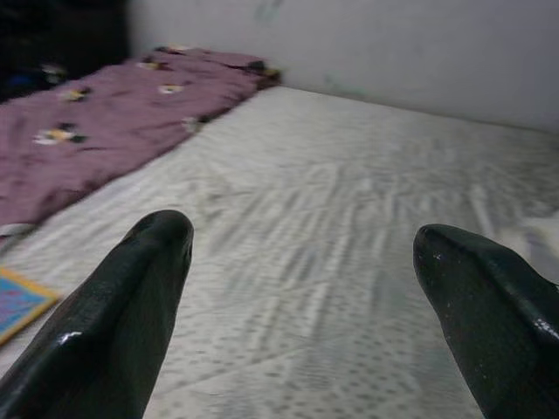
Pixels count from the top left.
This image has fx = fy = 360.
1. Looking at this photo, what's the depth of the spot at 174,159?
Roughly 91.0 cm
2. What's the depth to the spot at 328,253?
Roughly 64.8 cm
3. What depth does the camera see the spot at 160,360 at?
Roughly 8.1 cm
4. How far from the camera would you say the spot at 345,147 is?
Roughly 103.4 cm
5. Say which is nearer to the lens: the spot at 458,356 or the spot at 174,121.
The spot at 458,356
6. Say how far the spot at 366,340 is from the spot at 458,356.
Roughly 45.8 cm
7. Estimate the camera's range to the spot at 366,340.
Roughly 50.3 cm
